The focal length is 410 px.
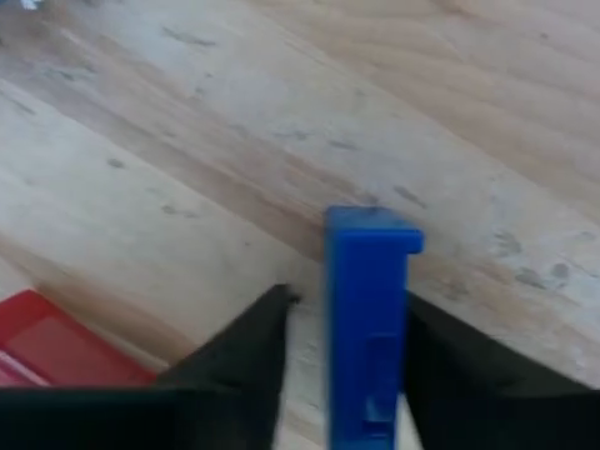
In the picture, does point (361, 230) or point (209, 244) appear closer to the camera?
point (361, 230)

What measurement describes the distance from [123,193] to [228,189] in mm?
28

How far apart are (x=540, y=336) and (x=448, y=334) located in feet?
0.175

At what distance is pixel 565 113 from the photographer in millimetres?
103

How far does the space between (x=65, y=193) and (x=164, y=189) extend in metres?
0.026

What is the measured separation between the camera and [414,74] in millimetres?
102

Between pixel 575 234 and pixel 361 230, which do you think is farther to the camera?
pixel 575 234

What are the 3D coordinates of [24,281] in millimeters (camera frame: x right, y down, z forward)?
(-76, 16, 110)

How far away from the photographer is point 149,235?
0.108m

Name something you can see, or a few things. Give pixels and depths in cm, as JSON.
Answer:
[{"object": "block", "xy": [365, 326], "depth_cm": 8.2}]

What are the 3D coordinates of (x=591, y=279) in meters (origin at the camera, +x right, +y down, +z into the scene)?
(0.079, 0.015, 0.109)

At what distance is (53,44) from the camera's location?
0.331ft

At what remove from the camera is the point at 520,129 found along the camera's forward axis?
103 mm

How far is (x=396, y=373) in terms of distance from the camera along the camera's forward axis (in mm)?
84

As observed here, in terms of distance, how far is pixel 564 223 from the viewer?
0.350ft

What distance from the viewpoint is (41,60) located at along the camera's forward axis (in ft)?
0.333

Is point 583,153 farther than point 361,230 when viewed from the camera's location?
Yes

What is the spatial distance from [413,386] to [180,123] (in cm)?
8.4
